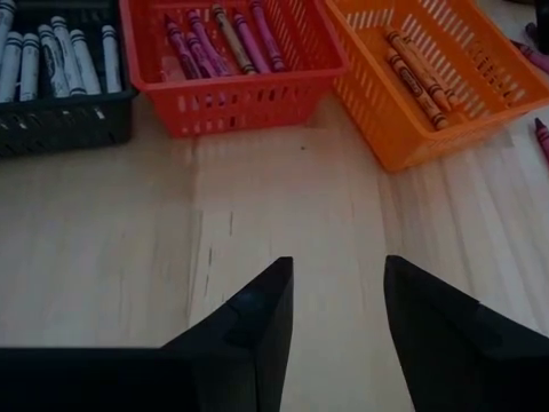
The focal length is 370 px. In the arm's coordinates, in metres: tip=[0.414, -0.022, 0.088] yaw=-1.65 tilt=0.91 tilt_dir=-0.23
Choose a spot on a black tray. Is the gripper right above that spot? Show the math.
Black tray: at (32, 80)
Spot straight below the gripper: (292, 334)
Gap right in the picture ≈ -0.164 m
Gap up in the picture ≈ 0.135 m
Picture right, in the arm's axes = (cos(yaw), sin(yaw)) = (cos(-1.65), sin(-1.65)) = (-0.079, -0.997)
Picture up, in the arm's axes = (-sin(yaw), cos(yaw)) = (0.997, -0.079)
Move = gap right · picture right + gap up · picture up = -0.164 · (-0.079, -0.997) + 0.135 · (0.997, -0.079) = (0.148, 0.153) m
New position = tip + move = (0.414, -0.022) + (0.148, 0.153) = (0.562, 0.131) m
Length of the move = √(0.148² + 0.153²) = 0.213 m
Lined up (within 0.02 m)? 0.213 ≥ 0.02, so no
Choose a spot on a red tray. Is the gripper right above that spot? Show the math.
Red tray: at (227, 57)
Spot straight below the gripper: (292, 334)
Gap right in the picture ≈ -0.055 m
Gap up in the picture ≈ 0.186 m
Picture right, in the arm's axes = (cos(yaw), sin(yaw)) = (cos(-1.65), sin(-1.65)) = (-0.079, -0.997)
Picture up, in the arm's axes = (-sin(yaw), cos(yaw)) = (0.997, -0.079)
Move = gap right · picture right + gap up · picture up = -0.055 · (-0.079, -0.997) + 0.186 · (0.997, -0.079) = (0.190, 0.040) m
New position = tip + move = (0.414, -0.022) + (0.190, 0.040) = (0.604, 0.018) m
Length of the move = √(0.190² + 0.040²) = 0.194 m
Lined up (within 0.02 m)? 0.194 ≥ 0.02, so no
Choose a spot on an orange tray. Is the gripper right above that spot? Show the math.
Orange tray: at (444, 62)
Spot straight below the gripper: (292, 334)
Gap right in the picture ≈ 0.112 m
Gap up in the picture ≈ 0.208 m
Picture right, in the arm's axes = (cos(yaw), sin(yaw)) = (cos(-1.65), sin(-1.65)) = (-0.079, -0.997)
Picture up, in the arm's axes = (-sin(yaw), cos(yaw)) = (0.997, -0.079)
Move = gap right · picture right + gap up · picture up = 0.112 · (-0.079, -0.997) + 0.208 · (0.997, -0.079) = (0.199, -0.128) m
New position = tip + move = (0.414, -0.022) + (0.199, -0.128) = (0.613, -0.150) m
Length of the move = √(0.199² + (-0.128)²) = 0.237 m
Lined up (within 0.02 m)? 0.237 ≥ 0.02, so no
